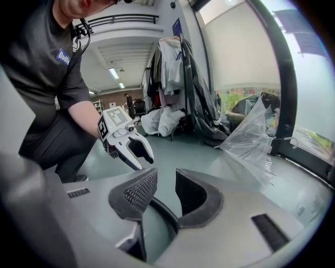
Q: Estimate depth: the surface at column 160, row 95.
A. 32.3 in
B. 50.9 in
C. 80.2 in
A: B
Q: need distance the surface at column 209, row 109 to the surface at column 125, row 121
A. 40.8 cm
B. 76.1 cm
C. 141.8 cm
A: B
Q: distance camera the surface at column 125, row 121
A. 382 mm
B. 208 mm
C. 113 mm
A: B
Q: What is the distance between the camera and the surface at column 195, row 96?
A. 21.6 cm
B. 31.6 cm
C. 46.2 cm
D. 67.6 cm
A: D
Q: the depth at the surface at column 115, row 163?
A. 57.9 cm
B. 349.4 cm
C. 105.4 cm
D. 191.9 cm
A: A
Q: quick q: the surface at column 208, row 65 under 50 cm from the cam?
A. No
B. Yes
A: A
